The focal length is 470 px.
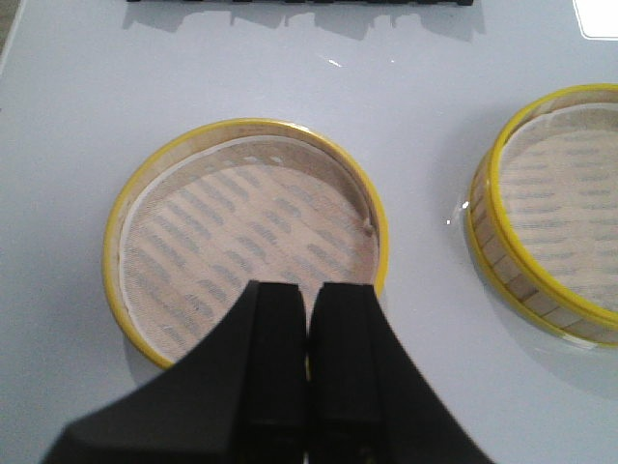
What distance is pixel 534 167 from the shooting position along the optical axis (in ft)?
1.382

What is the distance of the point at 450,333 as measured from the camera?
0.394 metres

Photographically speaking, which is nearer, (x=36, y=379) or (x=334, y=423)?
(x=334, y=423)

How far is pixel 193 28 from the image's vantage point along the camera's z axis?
53.7cm

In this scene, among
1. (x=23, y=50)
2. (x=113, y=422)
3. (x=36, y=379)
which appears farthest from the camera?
(x=23, y=50)

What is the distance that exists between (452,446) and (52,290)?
1.393ft

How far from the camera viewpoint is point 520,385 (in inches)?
14.84

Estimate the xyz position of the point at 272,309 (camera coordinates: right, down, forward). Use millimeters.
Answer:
(-8, 22, 103)

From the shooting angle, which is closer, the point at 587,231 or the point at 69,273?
the point at 587,231

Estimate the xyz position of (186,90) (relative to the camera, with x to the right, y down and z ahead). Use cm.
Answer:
(-13.0, -12.7, 50.3)

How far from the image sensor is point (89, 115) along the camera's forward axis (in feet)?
1.606

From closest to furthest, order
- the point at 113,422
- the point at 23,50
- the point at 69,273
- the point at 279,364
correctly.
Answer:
the point at 113,422 → the point at 279,364 → the point at 69,273 → the point at 23,50

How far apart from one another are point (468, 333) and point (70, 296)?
1.116 ft

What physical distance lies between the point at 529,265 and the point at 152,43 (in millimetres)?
442

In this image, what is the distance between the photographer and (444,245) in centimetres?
42.6

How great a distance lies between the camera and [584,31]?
53.1 centimetres

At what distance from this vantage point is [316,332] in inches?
3.87

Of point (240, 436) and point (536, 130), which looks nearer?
point (240, 436)

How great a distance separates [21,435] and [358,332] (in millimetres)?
384

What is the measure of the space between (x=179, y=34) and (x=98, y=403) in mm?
384

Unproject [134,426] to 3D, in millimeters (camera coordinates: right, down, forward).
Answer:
(-23, 29, 64)

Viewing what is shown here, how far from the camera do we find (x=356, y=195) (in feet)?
1.316

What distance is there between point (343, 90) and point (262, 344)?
441 mm
